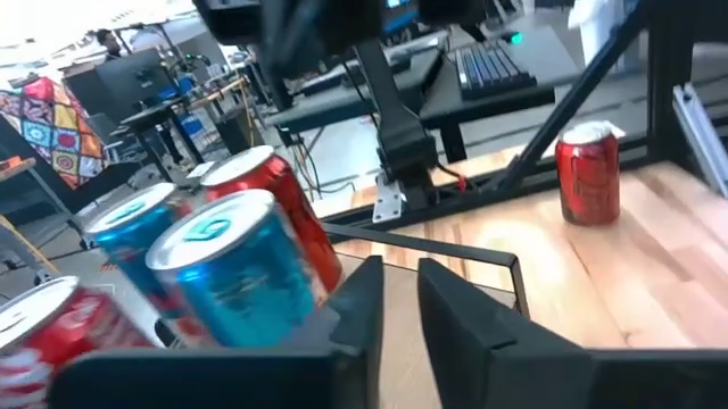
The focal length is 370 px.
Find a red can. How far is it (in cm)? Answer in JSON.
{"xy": [587, 149], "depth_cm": 41.4}
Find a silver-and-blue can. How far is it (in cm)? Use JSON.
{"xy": [125, 228], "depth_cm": 20.0}
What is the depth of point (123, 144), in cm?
440.0
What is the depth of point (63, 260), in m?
3.44
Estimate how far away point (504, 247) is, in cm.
48.7
